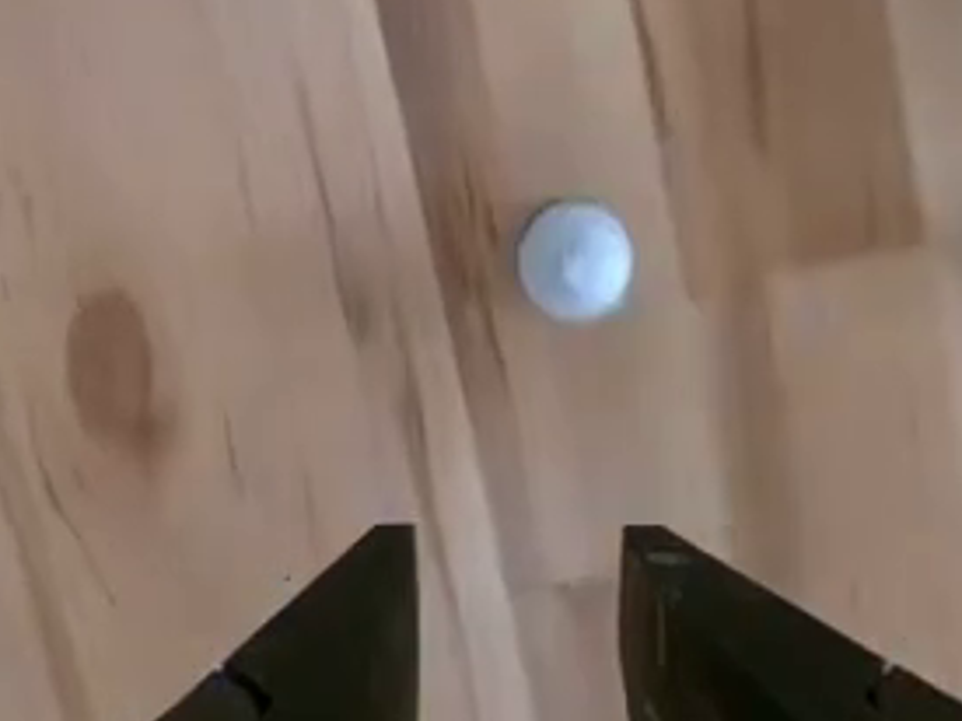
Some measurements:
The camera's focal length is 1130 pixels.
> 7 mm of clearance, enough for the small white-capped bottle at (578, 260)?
no
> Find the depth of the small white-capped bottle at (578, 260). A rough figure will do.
The small white-capped bottle at (578, 260) sits about 0.17 m away.
